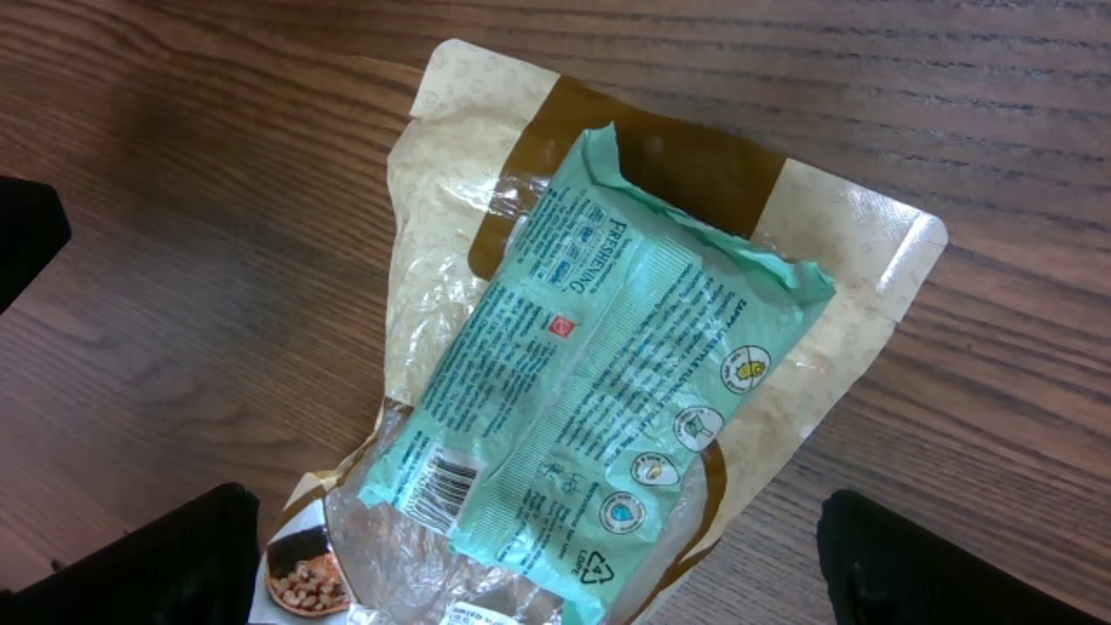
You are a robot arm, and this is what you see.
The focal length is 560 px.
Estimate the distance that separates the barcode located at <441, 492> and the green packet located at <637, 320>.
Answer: Straight line: 7.0 cm.
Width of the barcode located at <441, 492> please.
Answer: I'd estimate 1.3 cm.
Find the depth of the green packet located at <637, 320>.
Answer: 13.7 cm from the camera.
